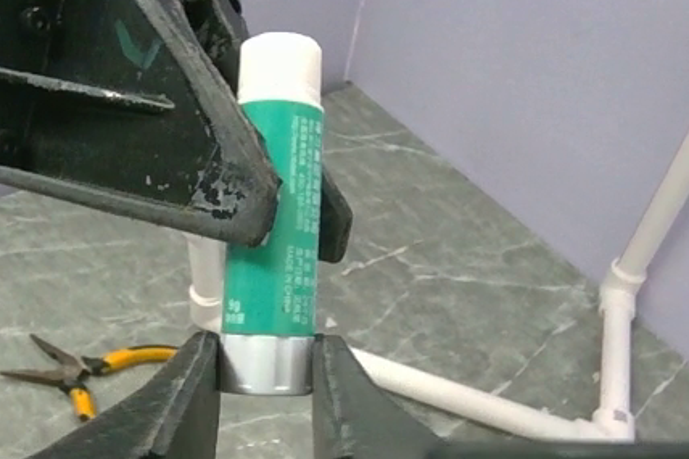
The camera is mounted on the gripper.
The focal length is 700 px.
how far till the fingertips are even with the green label @ (271,269)
6 mm or so.

